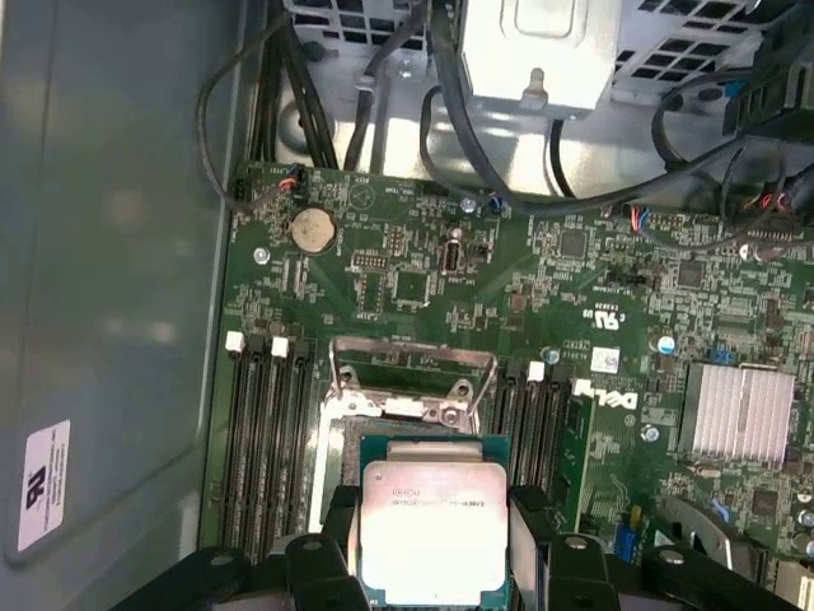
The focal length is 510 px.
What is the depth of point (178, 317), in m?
0.202
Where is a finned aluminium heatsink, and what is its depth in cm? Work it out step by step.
Pixel: (735, 416)
Edges: (685, 406), (788, 419)
Size in pixels = √((788 − 685)² + (419 − 406)²) = 104 px
Real size ≈ 4.9 cm
Depth = focal length × real size / size in pixels = 510 × 4.9 / 104 = 24.0 cm
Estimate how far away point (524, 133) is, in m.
0.252
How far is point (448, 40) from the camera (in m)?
0.167
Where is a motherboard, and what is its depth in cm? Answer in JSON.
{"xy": [583, 340], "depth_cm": 24.3}
